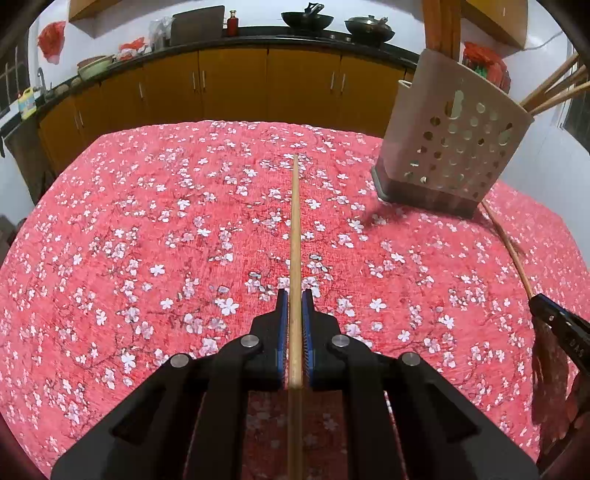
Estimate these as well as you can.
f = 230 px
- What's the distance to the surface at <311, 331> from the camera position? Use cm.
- approximately 8.1 cm
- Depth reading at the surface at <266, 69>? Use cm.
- approximately 93.5 cm
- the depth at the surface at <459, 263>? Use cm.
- approximately 15.8 cm
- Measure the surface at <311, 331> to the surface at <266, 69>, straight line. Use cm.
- approximately 126.2 cm
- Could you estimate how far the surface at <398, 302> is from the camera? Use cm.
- approximately 13.3 cm
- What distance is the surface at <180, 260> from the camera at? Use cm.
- approximately 13.8 cm
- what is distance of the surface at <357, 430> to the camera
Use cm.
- approximately 3.9 cm
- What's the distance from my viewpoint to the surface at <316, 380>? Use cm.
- approximately 6.2 cm
